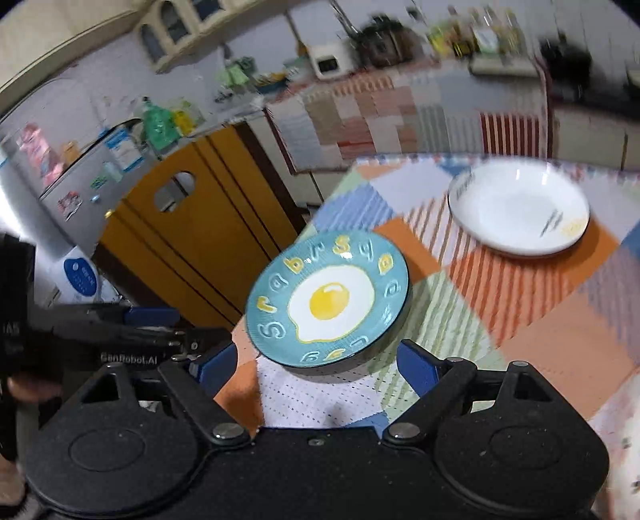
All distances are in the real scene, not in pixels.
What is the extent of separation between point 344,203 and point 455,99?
0.874 metres

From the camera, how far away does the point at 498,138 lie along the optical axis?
95.5cm

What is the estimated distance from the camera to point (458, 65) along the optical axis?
89.3cm

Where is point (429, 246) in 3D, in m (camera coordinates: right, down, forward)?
(0.149, -0.041, 0.370)

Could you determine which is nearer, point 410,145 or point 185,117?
point 410,145

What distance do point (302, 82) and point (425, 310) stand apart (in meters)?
1.630

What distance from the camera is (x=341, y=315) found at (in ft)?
1.120

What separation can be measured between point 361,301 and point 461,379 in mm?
264

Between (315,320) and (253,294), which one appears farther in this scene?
(253,294)

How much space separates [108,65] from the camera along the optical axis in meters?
1.364

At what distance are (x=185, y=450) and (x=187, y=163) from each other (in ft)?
1.903

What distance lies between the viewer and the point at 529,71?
0.658 metres

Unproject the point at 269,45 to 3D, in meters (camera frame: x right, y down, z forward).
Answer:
(-0.296, -1.493, 1.467)

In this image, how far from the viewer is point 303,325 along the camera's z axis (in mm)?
353

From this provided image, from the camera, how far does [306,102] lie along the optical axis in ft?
4.225

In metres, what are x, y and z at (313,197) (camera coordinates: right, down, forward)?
(-0.009, -0.501, 1.814)

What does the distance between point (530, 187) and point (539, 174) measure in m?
0.029

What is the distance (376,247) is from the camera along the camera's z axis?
0.370 metres

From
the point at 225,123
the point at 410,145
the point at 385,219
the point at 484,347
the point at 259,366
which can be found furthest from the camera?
the point at 225,123

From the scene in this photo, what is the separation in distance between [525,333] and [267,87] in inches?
72.27

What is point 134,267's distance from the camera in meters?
0.449

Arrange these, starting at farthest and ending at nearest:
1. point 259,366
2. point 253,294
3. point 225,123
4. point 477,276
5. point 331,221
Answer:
point 225,123 > point 331,221 > point 253,294 > point 259,366 > point 477,276

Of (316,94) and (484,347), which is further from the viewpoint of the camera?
(316,94)
